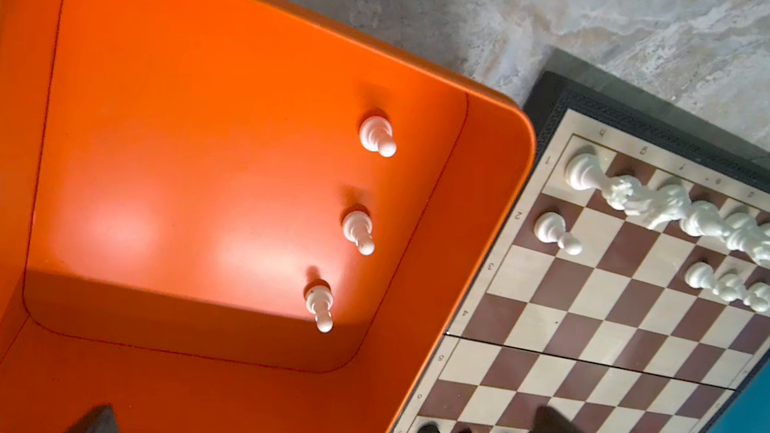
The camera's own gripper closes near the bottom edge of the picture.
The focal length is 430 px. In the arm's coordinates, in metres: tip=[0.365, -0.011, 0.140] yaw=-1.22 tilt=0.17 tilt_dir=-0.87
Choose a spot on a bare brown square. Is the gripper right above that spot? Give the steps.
Bare brown square: pixel (498, 311)
Spot straight below the gripper: (276, 182)
Error right in the picture ≈ 0.127 m
Error up in the picture ≈ -0.082 m
Picture right, in the arm's axes = (cos(yaw), sin(yaw)) = (cos(-1.22), sin(-1.22)) = (0.344, -0.939)
Picture up, in the arm's axes = (-sin(yaw), cos(yaw)) = (0.939, 0.344)
Move = error right × picture right + error up × picture up = 0.127 × (0.344, -0.939) + (-0.082) × (0.939, 0.344) = (-0.033, -0.147) m
New position = tip + move = (0.365, -0.011) + (-0.033, -0.147) = (0.332, -0.158) m
Distance to move = √((-0.033)² + (-0.147)²) = 0.151 m
Lined up (within 0.02 m)? 0.151 ≥ 0.02, so no
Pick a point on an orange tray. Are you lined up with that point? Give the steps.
Orange tray: pixel (176, 166)
Spot straight below the gripper: (276, 182)
Error right in the picture ≈ -0.045 m
Error up in the picture ≈ 0.011 m
Picture right, in the arm's axes = (cos(yaw), sin(yaw)) = (cos(-1.22), sin(-1.22)) = (0.344, -0.939)
Picture up, in the arm's axes = (-sin(yaw), cos(yaw)) = (0.939, 0.344)
Move = error right × picture right + error up × picture up = -0.045 × (0.344, -0.939) + 0.011 × (0.939, 0.344) = (-0.005, 0.046) m
New position = tip + move = (0.365, -0.011) + (-0.005, 0.046) = (0.360, 0.035) m
Distance to move = √((-0.005)² + 0.046²) = 0.046 m
Lined up (within 0.02 m)? 0.046 ≥ 0.02, so no
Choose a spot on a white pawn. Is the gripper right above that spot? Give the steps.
White pawn: pixel (549, 226)
Spot straight below the gripper: (276, 182)
Error right in the picture ≈ 0.142 m
Error up in the picture ≈ -0.026 m
Picture right, in the arm's axes = (cos(yaw), sin(yaw)) = (cos(-1.22), sin(-1.22)) = (0.344, -0.939)
Picture up, in the arm's axes = (-sin(yaw), cos(yaw)) = (0.939, 0.344)
Move = error right × picture right + error up × picture up = 0.142 × (0.344, -0.939) + (-0.026) × (0.939, 0.344) = (0.024, -0.142) m
New position = tip + move = (0.365, -0.011) + (0.024, -0.142) = (0.389, -0.153) m
Distance to move = √(0.024² + (-0.142)²) = 0.144 m
Lined up (within 0.02 m)? 0.144 ≥ 0.02, so no
